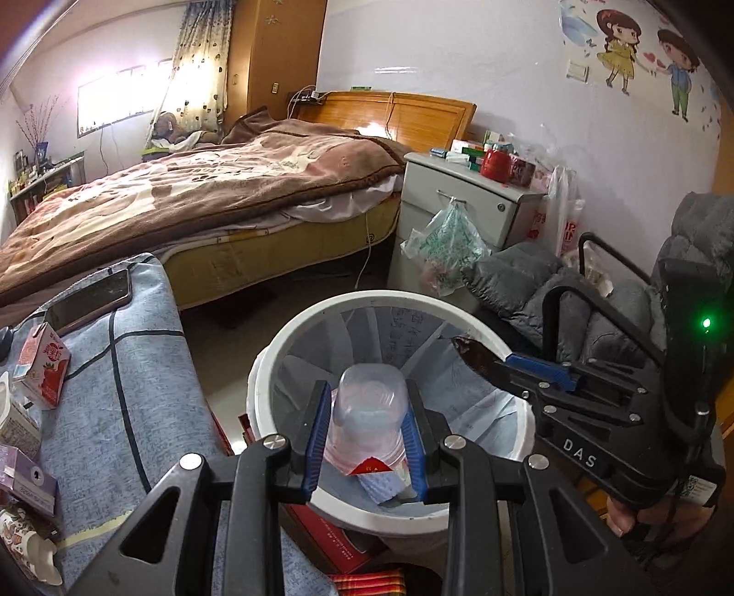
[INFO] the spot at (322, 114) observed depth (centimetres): 155
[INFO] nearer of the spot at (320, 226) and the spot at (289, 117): spot at (320, 226)
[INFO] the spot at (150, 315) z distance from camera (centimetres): 24
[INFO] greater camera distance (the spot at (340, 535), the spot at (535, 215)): spot at (535, 215)
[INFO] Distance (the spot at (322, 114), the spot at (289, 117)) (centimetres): 26
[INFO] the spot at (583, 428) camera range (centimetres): 10
